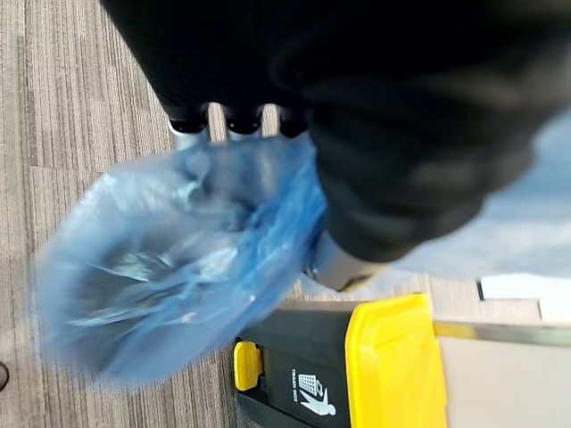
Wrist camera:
Which is closer: point (384, 127), point (57, 123)?
(A) point (57, 123) (B) point (384, 127)
(B) point (384, 127)
Please report the distance between the lens and point (117, 341).
(A) 10 centimetres (B) 7 centimetres
(A) 10 centimetres
Depth of point (350, 248) from the viewer?
(A) 9 centimetres (B) 5 centimetres
(A) 9 centimetres
From point (117, 341), how far is point (384, 127)?
(A) 11 centimetres (B) 17 centimetres
(A) 11 centimetres
